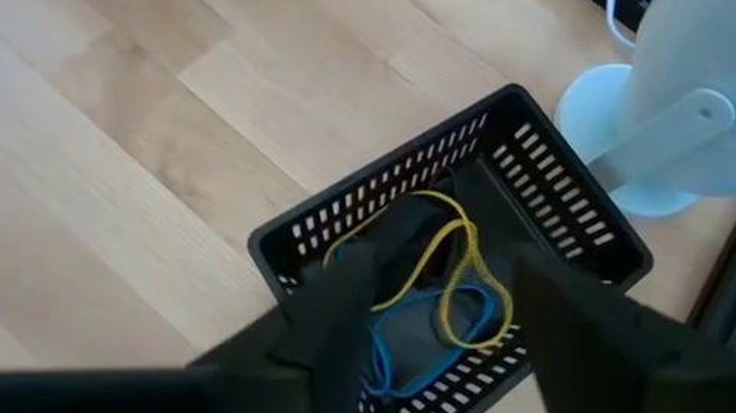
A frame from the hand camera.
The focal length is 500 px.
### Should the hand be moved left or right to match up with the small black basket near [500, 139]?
My answer: right.

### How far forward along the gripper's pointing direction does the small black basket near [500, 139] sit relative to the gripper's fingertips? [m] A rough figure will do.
0.17 meters along the approach axis.

